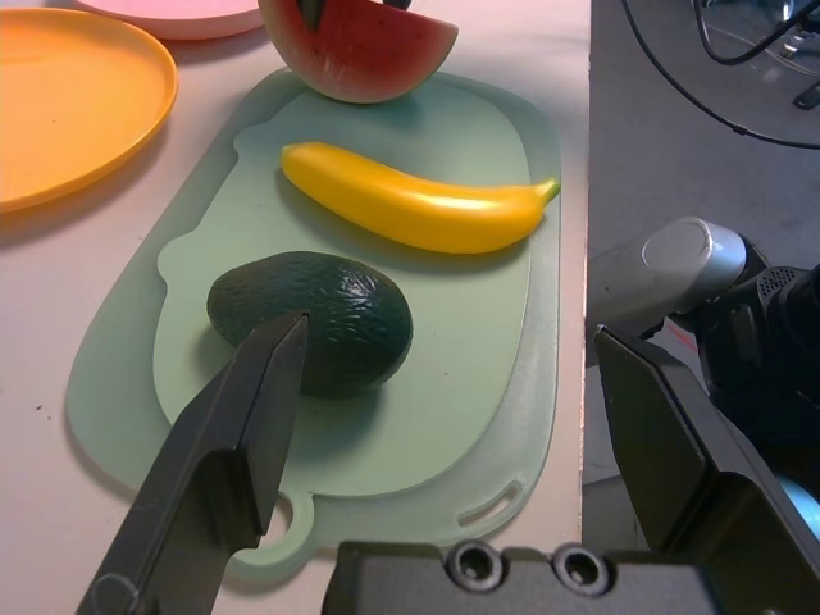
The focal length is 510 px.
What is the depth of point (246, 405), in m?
0.087
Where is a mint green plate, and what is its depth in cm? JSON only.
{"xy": [423, 454], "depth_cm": 21.7}
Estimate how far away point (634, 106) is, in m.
1.711
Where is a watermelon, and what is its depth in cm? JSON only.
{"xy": [368, 51], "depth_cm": 31.6}
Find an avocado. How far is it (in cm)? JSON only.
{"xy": [360, 336], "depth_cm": 19.0}
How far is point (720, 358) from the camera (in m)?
0.504
